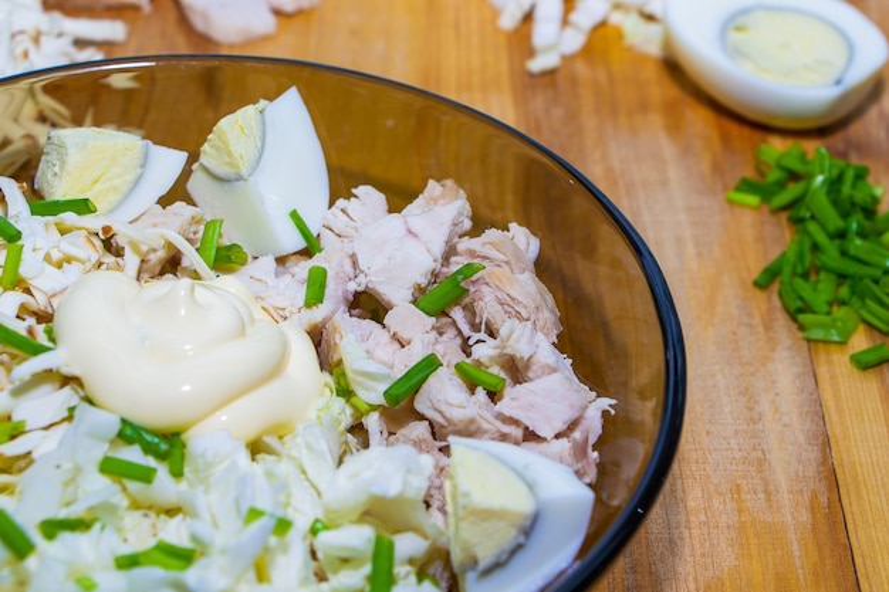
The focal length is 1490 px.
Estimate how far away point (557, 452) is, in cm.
29.9
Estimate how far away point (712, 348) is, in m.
0.39
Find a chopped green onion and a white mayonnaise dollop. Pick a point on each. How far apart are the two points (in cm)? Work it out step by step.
Chopped green onion: at (158, 557), depth ≈ 26.6 cm
White mayonnaise dollop: at (185, 357), depth ≈ 28.7 cm
Gap in the image plane ≈ 3.5 cm
Depth gap = 28.7 − 26.6 = 2.1 cm
Distance = √(gap in the image plane² + depth gap²) = √(3.5² + 2.1²) = 4.1 cm
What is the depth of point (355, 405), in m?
0.31
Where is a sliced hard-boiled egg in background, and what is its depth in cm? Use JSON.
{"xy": [263, 175], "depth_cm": 34.4}
